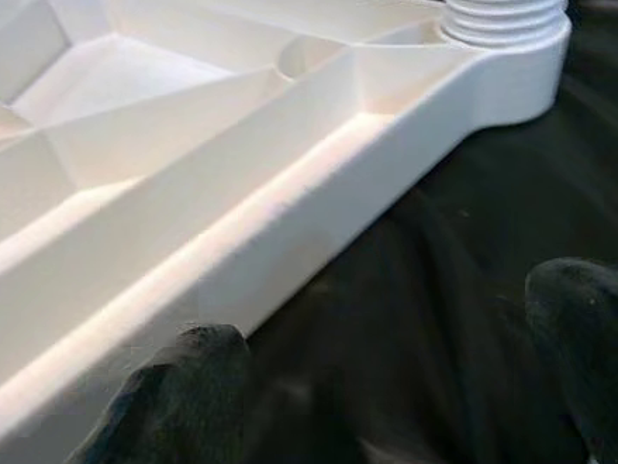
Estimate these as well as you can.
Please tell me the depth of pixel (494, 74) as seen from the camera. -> From where the picture was taken, pixel (494, 74) is about 21.7 centimetres away.
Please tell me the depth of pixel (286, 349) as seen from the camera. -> From where the picture was taken, pixel (286, 349) is about 16.3 centimetres away.
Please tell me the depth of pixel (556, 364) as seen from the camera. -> From where the picture was taken, pixel (556, 364) is about 9.4 centimetres away.
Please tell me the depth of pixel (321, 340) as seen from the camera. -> From where the picture was taken, pixel (321, 340) is about 16.5 centimetres away.
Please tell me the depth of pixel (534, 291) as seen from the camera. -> From where the picture was taken, pixel (534, 291) is about 10.1 centimetres away.
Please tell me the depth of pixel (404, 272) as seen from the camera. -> From where the picture was taken, pixel (404, 272) is about 17.6 centimetres away.
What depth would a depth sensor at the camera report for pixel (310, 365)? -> The depth of pixel (310, 365) is 15.8 centimetres.
